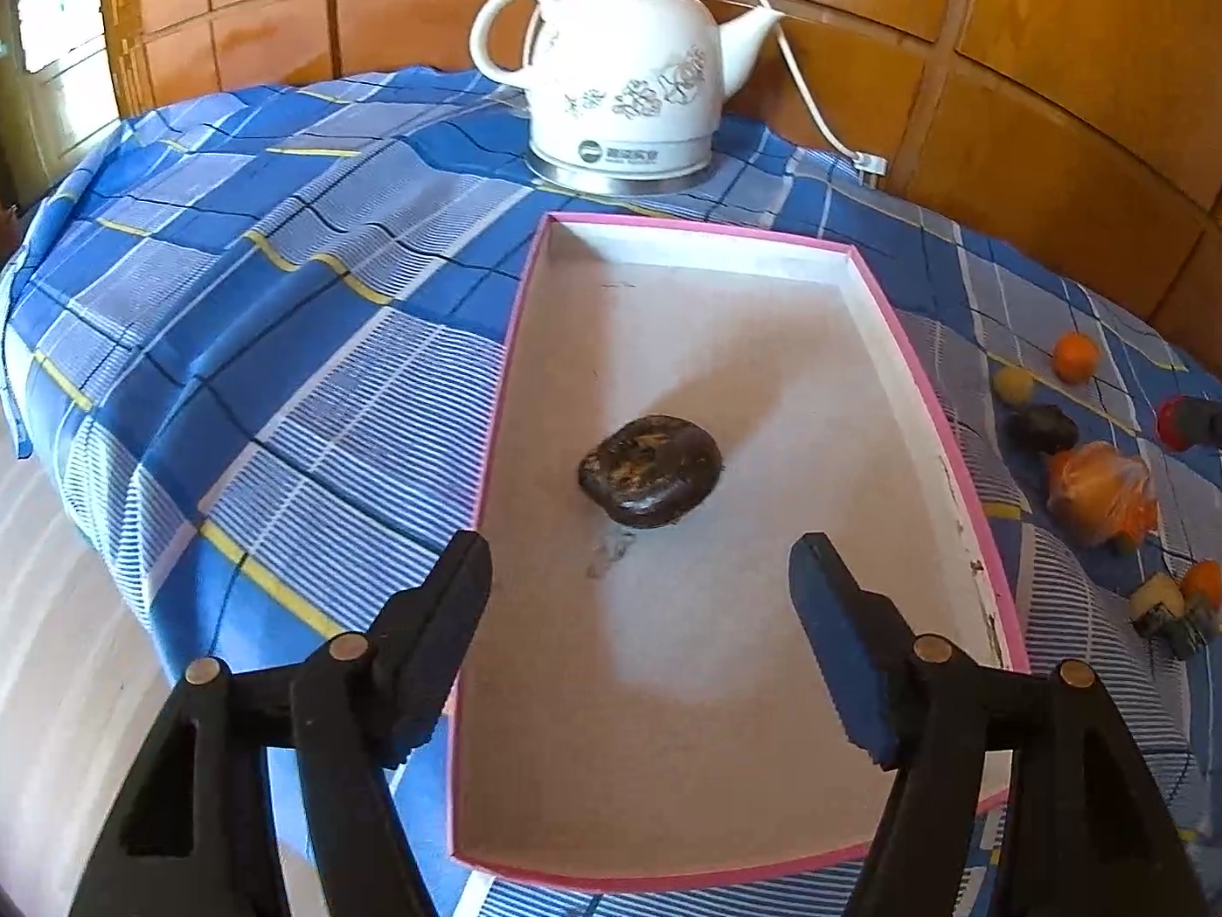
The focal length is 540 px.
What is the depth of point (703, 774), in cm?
13.7
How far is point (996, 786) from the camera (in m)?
0.12
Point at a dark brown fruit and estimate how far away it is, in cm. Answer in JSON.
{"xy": [659, 467], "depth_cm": 17.8}
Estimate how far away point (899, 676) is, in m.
0.07
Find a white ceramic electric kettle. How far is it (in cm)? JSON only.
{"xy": [630, 72], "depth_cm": 31.2}
